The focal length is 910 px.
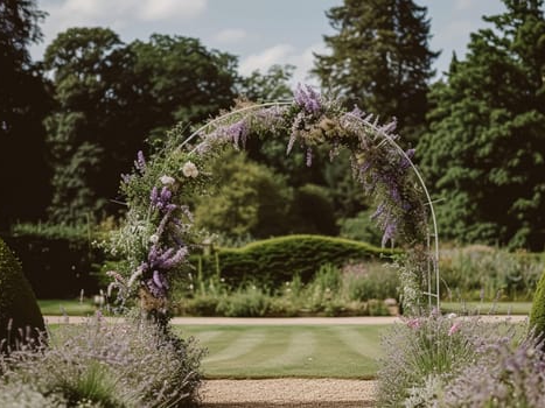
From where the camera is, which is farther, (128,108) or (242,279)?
(128,108)

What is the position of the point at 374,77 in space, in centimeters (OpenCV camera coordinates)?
(479, -597, 4272)

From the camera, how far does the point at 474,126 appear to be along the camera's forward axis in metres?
32.7

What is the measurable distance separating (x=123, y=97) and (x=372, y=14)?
1267 cm

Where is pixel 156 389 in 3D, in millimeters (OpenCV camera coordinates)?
(-1032, 1663, 8135)

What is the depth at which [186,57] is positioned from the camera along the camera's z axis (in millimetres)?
44669

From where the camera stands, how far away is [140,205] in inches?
368

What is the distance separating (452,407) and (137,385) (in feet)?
8.65

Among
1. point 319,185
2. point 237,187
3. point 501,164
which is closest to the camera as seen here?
point 501,164

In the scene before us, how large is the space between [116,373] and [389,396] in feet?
8.67

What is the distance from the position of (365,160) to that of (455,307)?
1201 centimetres

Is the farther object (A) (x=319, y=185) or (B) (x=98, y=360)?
(A) (x=319, y=185)

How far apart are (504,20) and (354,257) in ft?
50.5

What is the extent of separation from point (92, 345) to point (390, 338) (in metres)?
3.05

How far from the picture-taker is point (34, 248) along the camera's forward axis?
26097mm

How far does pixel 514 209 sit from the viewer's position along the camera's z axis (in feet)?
103

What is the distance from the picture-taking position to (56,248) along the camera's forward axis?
2610cm

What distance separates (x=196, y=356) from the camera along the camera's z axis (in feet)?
29.9

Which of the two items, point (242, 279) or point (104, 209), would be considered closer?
point (242, 279)

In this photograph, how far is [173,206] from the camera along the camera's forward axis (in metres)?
9.04

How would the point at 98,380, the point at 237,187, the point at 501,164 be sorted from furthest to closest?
the point at 237,187
the point at 501,164
the point at 98,380

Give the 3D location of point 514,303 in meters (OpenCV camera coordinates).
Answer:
(5.99, 2.48, 22.40)

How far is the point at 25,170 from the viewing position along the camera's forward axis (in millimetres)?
31906
